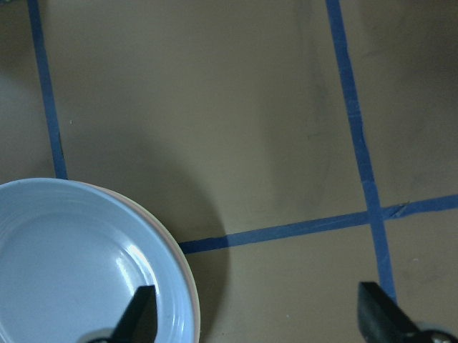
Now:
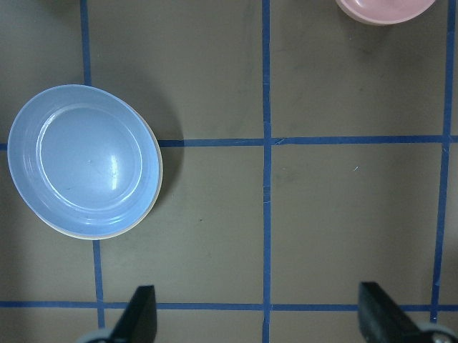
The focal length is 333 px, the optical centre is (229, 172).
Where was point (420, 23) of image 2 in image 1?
out of view
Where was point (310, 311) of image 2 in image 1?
out of view
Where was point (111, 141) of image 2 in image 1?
[105, 257]
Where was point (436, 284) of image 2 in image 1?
out of view
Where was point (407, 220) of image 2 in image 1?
out of view
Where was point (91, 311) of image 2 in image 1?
out of view
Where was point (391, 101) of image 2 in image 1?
out of view
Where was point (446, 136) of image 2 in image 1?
out of view
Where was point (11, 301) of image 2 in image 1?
out of view
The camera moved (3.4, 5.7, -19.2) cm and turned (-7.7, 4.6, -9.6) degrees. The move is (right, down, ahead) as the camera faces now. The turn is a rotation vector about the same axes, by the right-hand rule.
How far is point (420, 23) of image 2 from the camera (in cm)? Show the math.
Match in image 1: out of view, so can't triangulate
Estimated depth ~ 42.9 cm
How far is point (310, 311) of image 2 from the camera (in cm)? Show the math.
Match in image 1: out of view, so can't triangulate
Estimated depth ~ 48.1 cm
